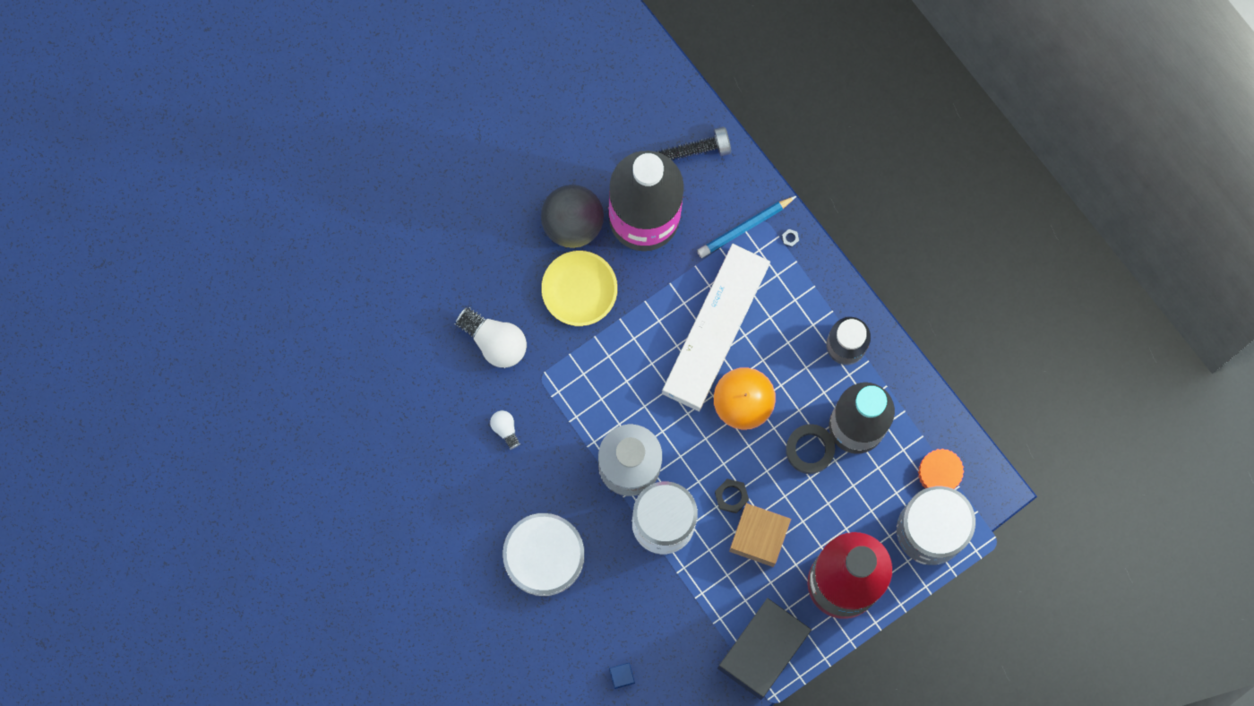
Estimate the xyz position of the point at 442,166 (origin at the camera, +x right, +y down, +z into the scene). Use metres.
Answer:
(-0.197, -0.199, 4.478)

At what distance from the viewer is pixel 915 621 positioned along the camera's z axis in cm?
506.6

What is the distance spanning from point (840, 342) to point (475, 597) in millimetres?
470

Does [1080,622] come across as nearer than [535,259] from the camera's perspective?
No

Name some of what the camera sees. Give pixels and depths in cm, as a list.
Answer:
- pencil (743,228): 446.3 cm
- can (543,554): 439.2 cm

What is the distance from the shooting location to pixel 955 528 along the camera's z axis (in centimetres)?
432.3

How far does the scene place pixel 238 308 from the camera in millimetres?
4457

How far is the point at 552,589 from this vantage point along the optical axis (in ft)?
14.40

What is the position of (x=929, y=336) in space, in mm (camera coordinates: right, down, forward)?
(368, -20, 5109)

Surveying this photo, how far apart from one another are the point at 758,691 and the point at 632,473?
261mm

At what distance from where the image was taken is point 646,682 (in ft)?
14.47

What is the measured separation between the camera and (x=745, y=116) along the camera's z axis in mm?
5141

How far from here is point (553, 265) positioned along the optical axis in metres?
4.45

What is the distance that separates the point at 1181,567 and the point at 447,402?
108.7 cm

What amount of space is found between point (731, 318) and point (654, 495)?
22.8 centimetres

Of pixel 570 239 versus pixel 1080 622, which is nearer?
pixel 570 239

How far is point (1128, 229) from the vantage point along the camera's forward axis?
16.309ft
